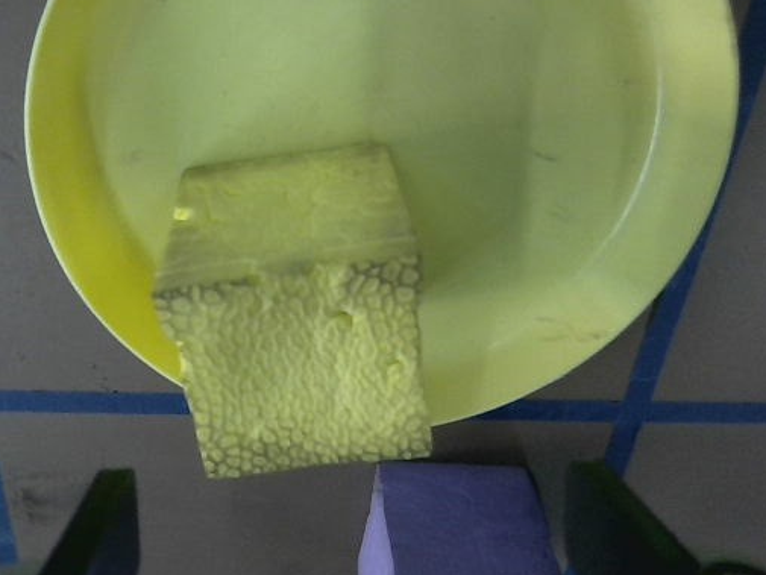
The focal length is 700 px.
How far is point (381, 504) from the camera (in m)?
0.249
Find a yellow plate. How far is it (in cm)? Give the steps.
Location: (510, 20)
Edge pixels: (28, 138), (730, 138)
Size in the image = 730 - 28 = 702 px
Actual size ≈ 18.4 cm
Depth = focal length · actual size / size in the image = 700 · 18.4 / 702 = 18.3 cm
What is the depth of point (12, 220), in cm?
21.4
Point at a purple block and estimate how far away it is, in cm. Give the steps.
Location: (446, 522)
Edge pixels: (369, 522), (546, 522)
Size in the image = 546 - 369 = 177 px
Actual size ≈ 6.2 cm
Depth = focal length · actual size / size in the image = 700 · 6.2 / 177 = 24.5 cm
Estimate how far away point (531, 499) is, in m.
0.250
